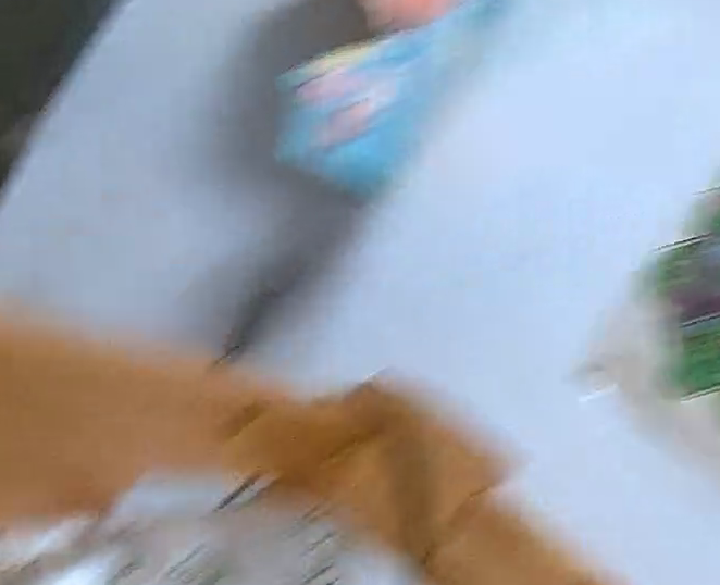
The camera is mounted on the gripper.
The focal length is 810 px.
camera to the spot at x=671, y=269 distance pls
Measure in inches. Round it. The camera is 21 in from the spot at x=671, y=269.
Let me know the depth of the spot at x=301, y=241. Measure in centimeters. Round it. Approximately 67 cm.
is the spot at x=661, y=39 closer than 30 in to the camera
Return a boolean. true
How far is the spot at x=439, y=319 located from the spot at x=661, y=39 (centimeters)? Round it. Close to 28 cm.
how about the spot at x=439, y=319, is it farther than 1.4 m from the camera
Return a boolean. false
